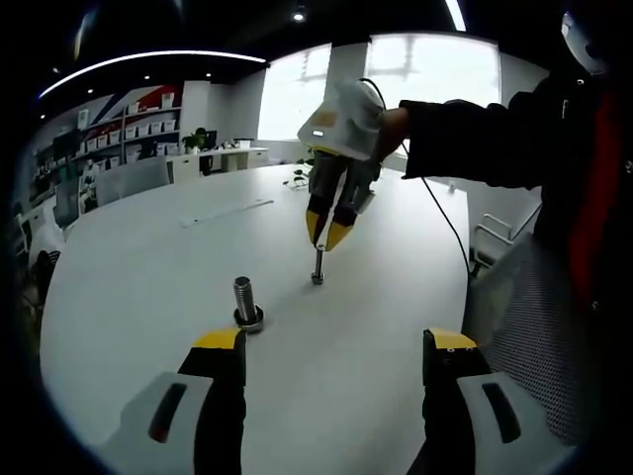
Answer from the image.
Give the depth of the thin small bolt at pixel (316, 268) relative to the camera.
Maybe 29.6 cm.
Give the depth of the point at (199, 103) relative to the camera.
Maybe 357.0 cm.
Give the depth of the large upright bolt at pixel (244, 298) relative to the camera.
Maybe 19.2 cm.
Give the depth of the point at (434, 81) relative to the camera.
Maybe 164.8 cm.
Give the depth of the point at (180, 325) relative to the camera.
Maybe 19.4 cm.
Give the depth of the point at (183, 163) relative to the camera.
Maybe 201.1 cm.
